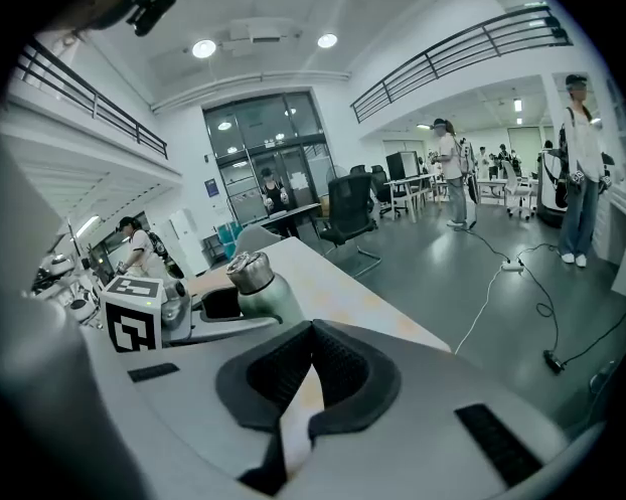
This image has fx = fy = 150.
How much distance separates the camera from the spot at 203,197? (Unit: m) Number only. 3.26
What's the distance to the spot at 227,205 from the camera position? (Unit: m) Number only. 3.55
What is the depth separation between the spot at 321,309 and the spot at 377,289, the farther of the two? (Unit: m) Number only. 1.01
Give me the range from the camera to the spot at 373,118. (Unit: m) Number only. 3.42
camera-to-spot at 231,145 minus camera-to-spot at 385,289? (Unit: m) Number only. 2.15
